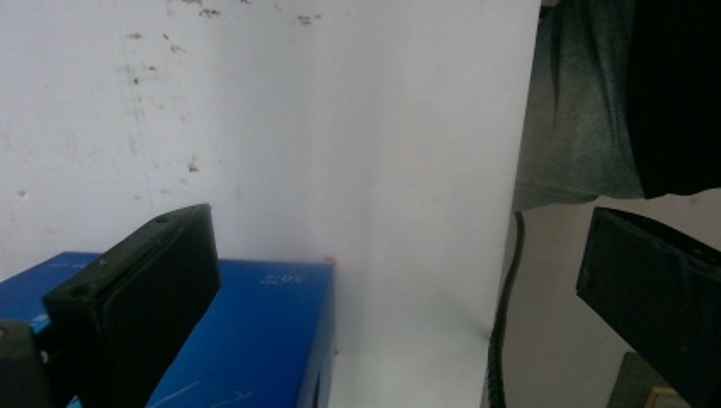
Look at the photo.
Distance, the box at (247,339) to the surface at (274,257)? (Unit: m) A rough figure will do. 0.10 m
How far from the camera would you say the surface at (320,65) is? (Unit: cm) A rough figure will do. 27 cm
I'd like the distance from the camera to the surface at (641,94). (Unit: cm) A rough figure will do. 35 cm
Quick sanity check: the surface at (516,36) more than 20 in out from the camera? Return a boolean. false
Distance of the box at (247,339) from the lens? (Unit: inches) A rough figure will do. 9 in
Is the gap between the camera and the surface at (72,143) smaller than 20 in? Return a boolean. true
